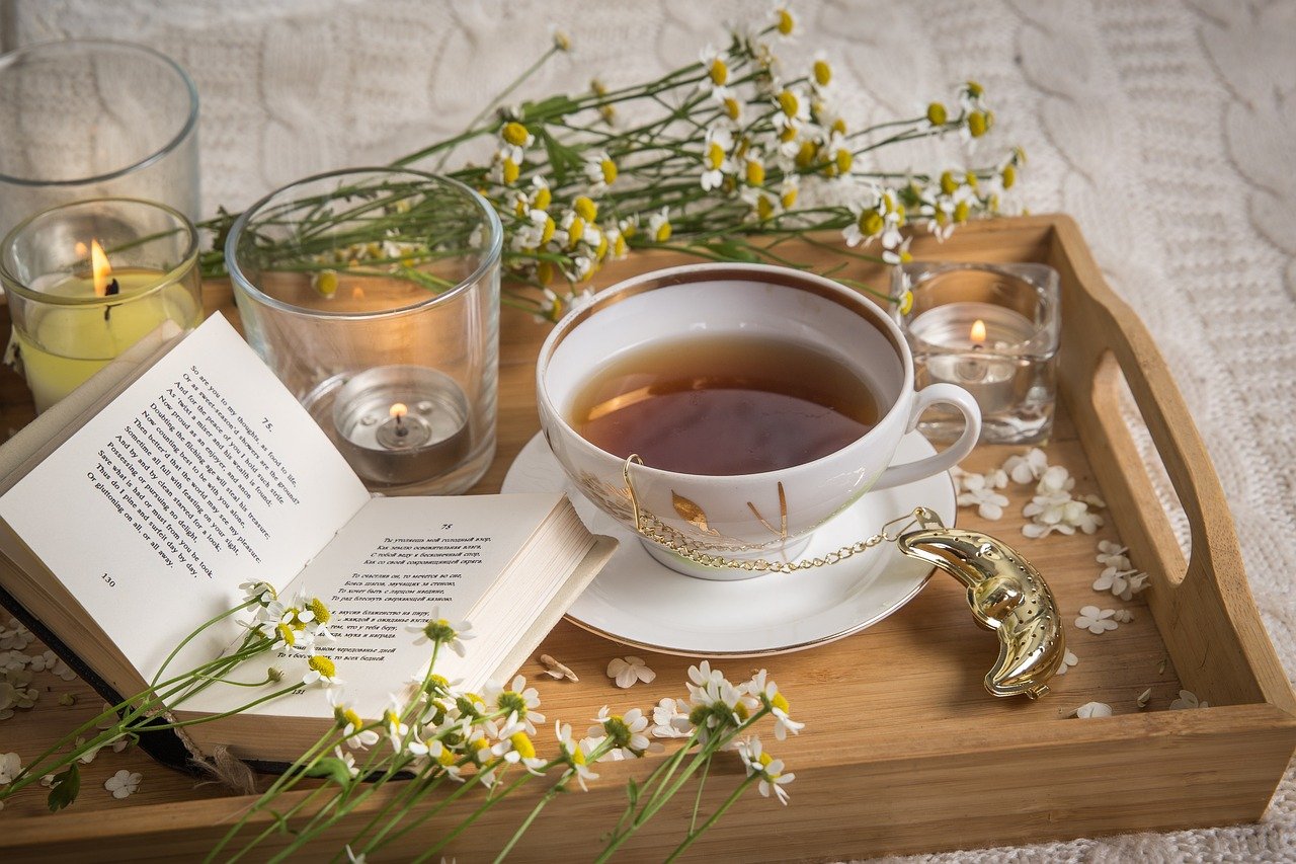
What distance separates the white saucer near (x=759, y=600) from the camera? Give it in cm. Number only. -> 56.0
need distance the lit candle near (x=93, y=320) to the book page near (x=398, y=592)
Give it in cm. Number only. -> 14.6
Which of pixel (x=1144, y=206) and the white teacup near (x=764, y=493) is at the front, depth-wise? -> white teacup near (x=764, y=493)
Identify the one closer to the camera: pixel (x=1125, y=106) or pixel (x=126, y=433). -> pixel (x=126, y=433)
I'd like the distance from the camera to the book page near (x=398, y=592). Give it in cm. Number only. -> 54.1
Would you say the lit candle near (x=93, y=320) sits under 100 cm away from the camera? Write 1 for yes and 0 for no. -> 1
